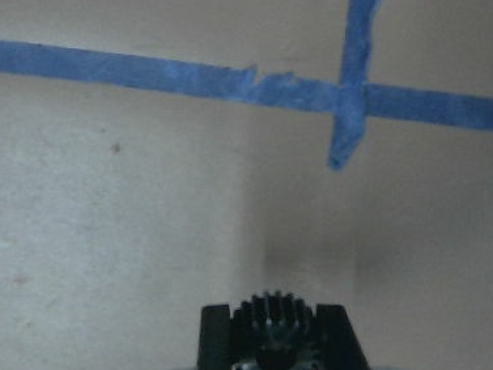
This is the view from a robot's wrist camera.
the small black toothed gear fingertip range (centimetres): 1.0
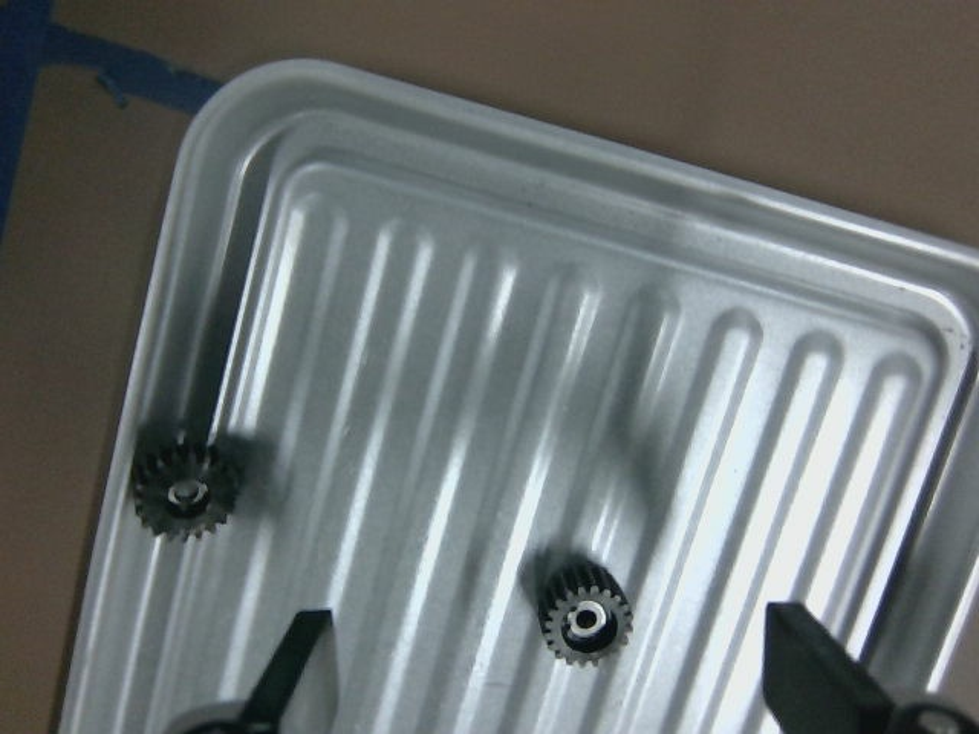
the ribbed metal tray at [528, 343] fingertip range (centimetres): 6.4
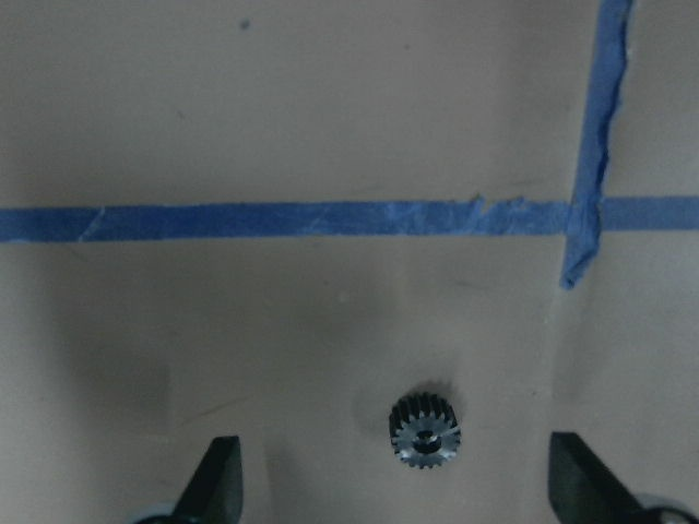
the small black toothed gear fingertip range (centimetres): 1.2
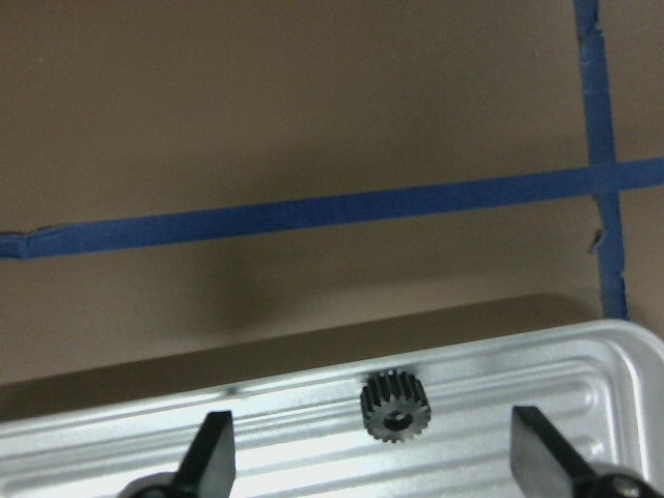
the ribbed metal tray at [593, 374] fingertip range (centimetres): 8.3
